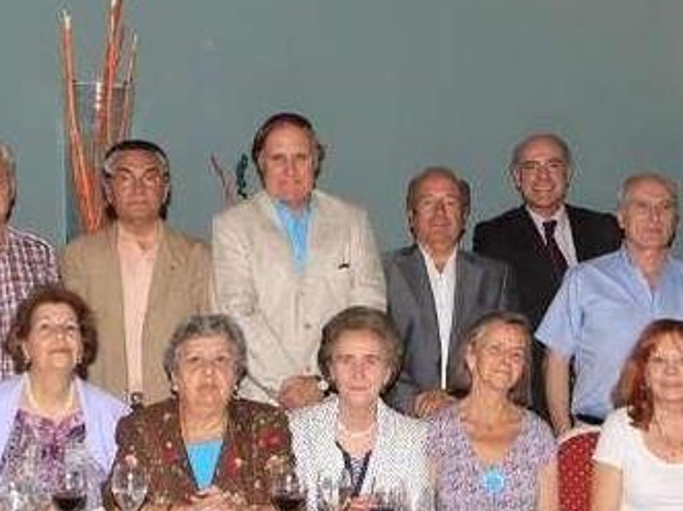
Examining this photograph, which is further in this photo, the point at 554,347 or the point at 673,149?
the point at 673,149

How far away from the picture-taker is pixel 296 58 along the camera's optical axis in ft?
21.7

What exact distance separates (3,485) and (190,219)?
3153mm

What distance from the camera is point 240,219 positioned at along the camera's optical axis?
5283 millimetres

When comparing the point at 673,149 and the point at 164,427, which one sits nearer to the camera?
the point at 164,427

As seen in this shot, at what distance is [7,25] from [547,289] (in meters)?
2.19

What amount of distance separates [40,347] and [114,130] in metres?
2.34

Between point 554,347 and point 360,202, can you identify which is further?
point 360,202

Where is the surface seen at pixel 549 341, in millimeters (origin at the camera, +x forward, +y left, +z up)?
(5379, -633, -260)

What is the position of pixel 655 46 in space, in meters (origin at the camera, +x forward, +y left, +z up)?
(6.89, -1.21, 0.81)

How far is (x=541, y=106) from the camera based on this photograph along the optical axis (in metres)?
6.79

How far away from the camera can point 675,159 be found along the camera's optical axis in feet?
22.6

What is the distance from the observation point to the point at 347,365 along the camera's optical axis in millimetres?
4173

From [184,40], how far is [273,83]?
361mm

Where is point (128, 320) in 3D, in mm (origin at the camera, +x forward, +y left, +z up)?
(5237, 626, -192)

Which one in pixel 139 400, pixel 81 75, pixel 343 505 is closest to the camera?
pixel 343 505

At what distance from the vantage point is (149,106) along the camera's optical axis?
651cm

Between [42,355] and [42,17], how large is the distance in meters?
2.53

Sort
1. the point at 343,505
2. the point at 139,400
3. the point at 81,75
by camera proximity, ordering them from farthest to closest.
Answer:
the point at 81,75 → the point at 139,400 → the point at 343,505

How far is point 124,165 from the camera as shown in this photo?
5.18 m

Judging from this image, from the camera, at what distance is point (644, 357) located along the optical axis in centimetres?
408

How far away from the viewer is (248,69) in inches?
259

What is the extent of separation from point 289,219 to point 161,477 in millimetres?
1396
